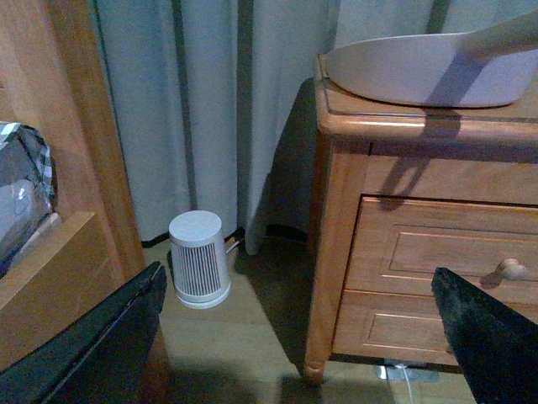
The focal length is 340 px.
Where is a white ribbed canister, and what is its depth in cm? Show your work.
Pixel: (199, 260)
Edges: (191, 211), (206, 308)
Size in pixels = √((206 − 191)² + (308 − 211)²) = 98 px
Physical size ≈ 22.8 cm
Distance from the camera = focal length × physical size / size in pixels = 340 × 22.8 / 98 = 79.1 cm
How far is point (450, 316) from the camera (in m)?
0.09
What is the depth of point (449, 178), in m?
0.36
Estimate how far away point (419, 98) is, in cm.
34.1
